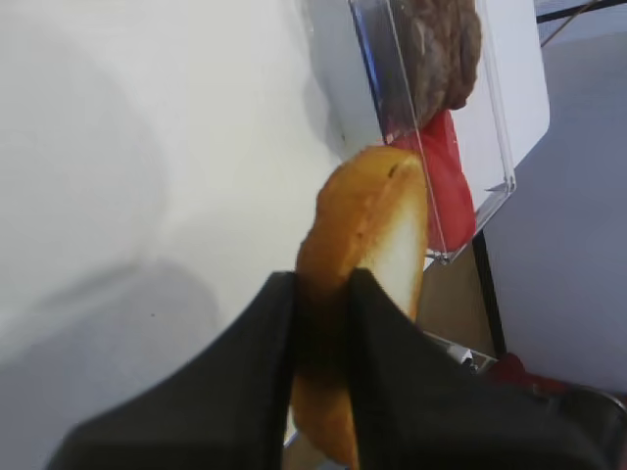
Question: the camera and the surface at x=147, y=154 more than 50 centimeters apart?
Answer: no

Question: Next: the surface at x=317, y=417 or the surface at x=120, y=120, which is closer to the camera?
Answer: the surface at x=317, y=417

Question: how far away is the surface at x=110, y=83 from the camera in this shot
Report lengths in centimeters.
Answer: roughly 19.9 centimeters

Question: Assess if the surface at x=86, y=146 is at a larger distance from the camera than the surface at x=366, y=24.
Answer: no

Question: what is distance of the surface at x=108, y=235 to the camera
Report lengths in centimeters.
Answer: roughly 19.8 centimeters

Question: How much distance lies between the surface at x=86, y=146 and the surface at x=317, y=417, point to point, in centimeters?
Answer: roughly 14.0 centimeters

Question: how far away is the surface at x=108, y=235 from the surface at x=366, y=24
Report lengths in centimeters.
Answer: roughly 18.5 centimeters

